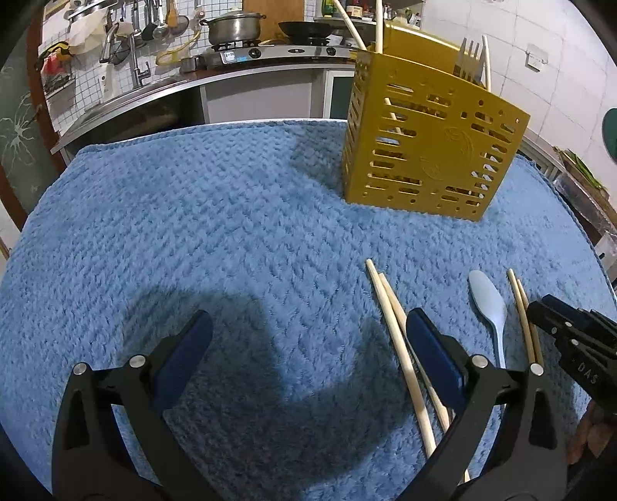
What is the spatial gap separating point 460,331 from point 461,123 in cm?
15.0

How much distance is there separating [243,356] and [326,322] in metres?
0.052

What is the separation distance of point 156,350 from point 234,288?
0.076 meters

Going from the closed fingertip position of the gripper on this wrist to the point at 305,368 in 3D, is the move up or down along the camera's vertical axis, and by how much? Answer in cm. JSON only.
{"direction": "down", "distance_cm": 3.1}

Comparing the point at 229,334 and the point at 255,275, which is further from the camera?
the point at 255,275

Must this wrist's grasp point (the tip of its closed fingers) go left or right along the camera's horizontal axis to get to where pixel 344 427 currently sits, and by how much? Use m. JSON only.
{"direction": "right", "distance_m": 0.019}

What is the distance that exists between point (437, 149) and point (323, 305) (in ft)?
0.472

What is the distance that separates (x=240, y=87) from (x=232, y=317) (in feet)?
3.215

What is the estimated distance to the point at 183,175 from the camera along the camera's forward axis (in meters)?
0.221

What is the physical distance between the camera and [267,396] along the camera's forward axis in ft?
0.342

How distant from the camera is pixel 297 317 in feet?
0.443

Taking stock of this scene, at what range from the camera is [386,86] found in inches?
4.90

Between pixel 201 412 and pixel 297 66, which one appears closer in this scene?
pixel 201 412

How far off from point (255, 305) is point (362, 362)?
0.232 ft

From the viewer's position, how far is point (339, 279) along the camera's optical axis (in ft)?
0.503

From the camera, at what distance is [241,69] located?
0.709 m

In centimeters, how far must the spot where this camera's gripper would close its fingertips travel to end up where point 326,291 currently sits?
2.2

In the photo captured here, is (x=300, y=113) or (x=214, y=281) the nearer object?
(x=214, y=281)

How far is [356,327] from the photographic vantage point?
0.133 meters

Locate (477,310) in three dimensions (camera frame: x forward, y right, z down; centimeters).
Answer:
(14.0, 12.6, 4.8)

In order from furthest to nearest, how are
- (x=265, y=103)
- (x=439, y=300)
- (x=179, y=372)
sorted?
1. (x=265, y=103)
2. (x=439, y=300)
3. (x=179, y=372)

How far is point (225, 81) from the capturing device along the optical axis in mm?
722

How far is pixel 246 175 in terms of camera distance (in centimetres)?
22.3

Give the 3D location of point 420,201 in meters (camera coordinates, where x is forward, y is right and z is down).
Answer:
(0.195, 0.101, -0.040)

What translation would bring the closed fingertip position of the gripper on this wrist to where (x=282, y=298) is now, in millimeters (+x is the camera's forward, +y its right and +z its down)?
(12, -15, -3)

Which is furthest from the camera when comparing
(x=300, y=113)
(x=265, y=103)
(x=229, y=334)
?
(x=300, y=113)

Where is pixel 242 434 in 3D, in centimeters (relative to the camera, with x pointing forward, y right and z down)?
(8.9, -3.3, 9.6)
